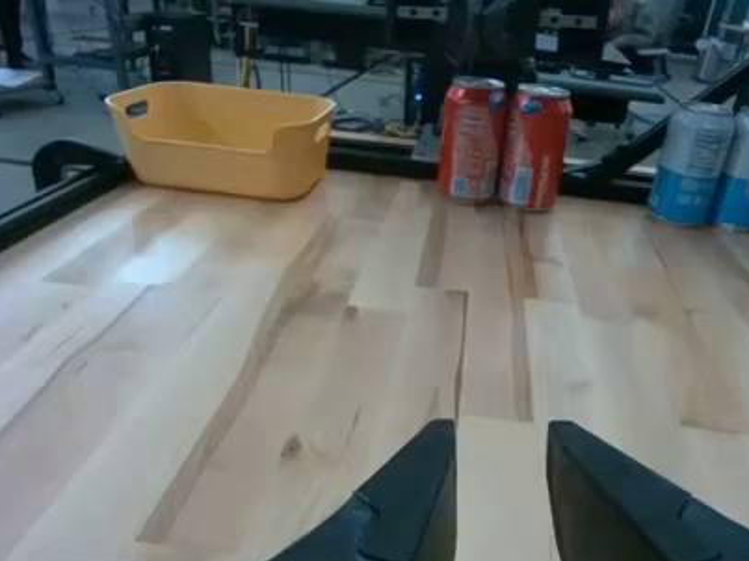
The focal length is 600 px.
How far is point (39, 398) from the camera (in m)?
0.320
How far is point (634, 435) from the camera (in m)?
0.343
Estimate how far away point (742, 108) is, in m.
0.654
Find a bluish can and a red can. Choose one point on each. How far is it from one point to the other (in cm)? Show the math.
Bluish can: pixel (697, 129), depth ≈ 61.6 cm
Red can: pixel (541, 110), depth ≈ 60.0 cm
Difference in the image plane ≈ 16.4 cm
Depth difference = 61.6 − 60.0 = 1.6 cm
Distance = √(difference in the image plane² + depth difference²) = √(16.4² + 1.6²) = 16.5 cm
